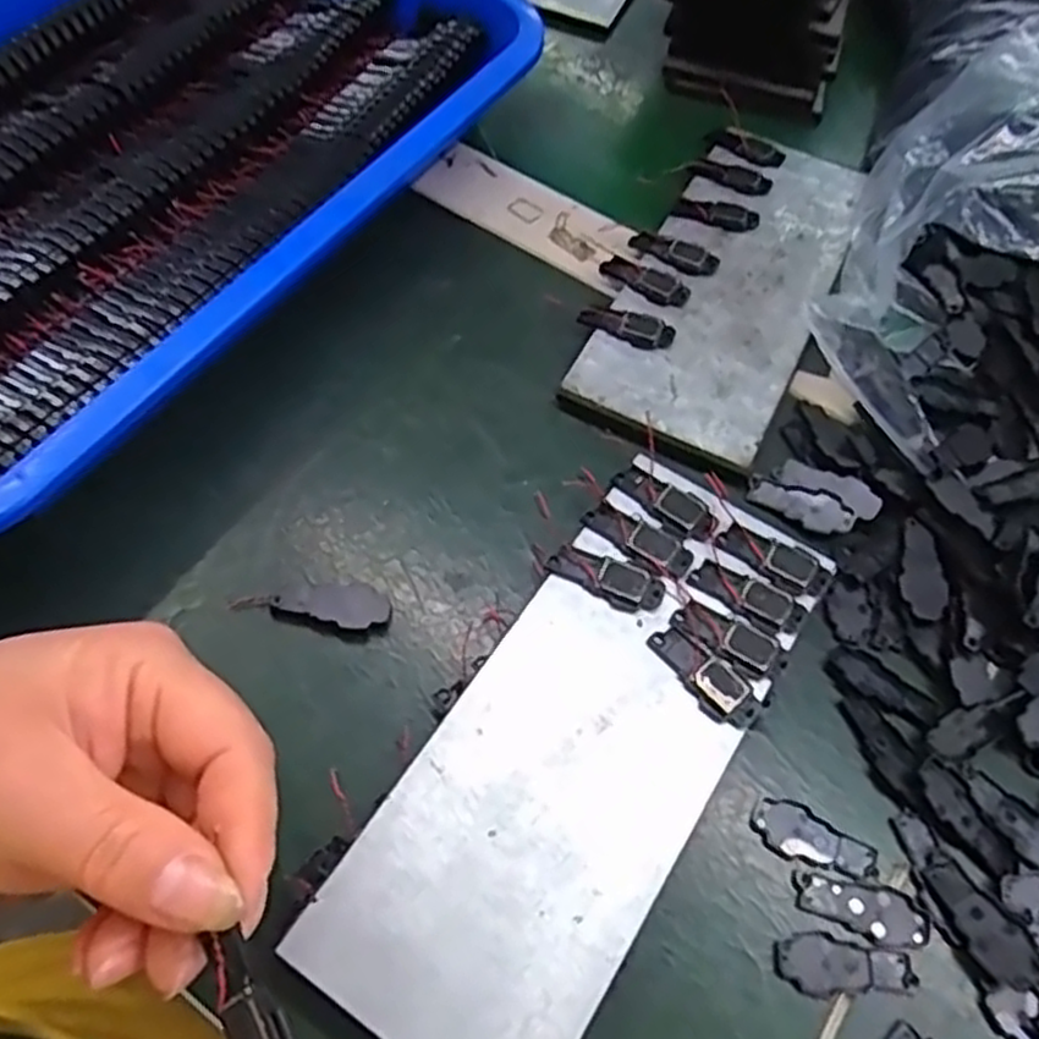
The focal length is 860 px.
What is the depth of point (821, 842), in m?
0.264
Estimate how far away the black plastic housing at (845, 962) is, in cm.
25.0
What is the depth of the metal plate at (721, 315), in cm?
37.5
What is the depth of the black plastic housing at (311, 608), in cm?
29.6
